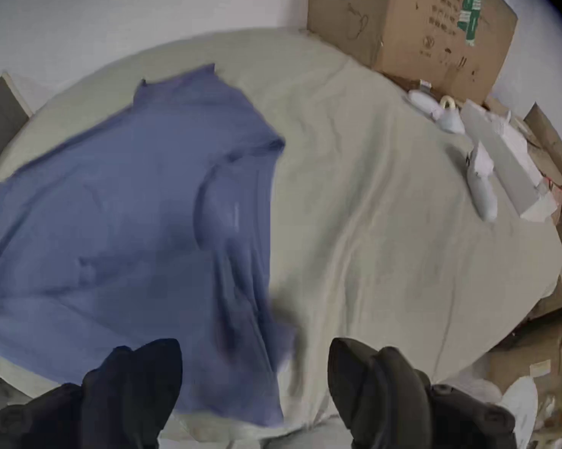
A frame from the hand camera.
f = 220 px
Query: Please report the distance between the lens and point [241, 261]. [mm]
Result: around 174 mm
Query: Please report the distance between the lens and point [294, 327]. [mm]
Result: around 152 mm
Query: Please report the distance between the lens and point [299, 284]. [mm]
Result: around 169 mm
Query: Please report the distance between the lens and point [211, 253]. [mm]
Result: around 175 mm
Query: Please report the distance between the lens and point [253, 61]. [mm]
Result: around 405 mm
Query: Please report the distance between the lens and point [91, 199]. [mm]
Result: around 201 mm
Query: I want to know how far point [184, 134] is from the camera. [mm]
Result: around 256 mm
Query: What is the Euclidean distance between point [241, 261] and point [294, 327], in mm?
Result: around 68 mm
